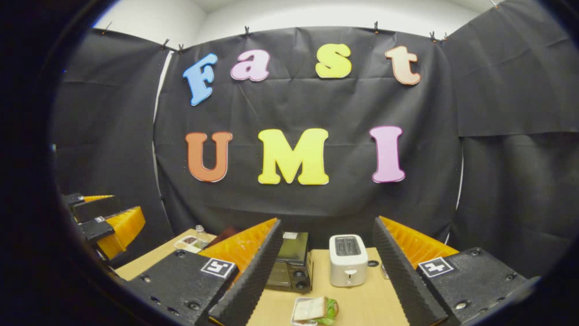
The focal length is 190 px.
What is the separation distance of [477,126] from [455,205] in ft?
1.643

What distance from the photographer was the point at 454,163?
0.664 meters

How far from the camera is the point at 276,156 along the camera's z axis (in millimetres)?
925

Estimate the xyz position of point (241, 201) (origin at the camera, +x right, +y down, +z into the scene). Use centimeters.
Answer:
(-25.6, 23.2, 94.1)

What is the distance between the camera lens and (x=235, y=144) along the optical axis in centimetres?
94.4

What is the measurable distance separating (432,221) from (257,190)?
0.952m

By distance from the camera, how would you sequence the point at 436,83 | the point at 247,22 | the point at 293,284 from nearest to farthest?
the point at 293,284 → the point at 436,83 → the point at 247,22

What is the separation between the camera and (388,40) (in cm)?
74.6

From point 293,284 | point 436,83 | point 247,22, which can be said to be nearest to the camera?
point 293,284

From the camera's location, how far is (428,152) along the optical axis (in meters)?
0.728

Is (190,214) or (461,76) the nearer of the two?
(461,76)

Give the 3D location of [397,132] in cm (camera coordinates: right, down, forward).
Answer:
(51.0, -15.9, 75.5)

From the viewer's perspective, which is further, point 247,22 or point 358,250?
point 247,22

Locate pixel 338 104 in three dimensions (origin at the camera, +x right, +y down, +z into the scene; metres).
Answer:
(0.236, -0.324, 0.839)

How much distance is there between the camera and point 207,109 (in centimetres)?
96.1

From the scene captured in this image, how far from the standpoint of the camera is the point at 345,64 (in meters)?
0.812

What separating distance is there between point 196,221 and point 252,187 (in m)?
0.494

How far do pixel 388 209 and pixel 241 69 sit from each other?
1177 millimetres

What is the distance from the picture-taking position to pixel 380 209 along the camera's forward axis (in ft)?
2.604

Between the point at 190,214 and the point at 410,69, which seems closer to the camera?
the point at 410,69

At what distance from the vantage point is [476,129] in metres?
0.500

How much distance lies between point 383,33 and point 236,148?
3.840ft

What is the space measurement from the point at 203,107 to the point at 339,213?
99.3 cm
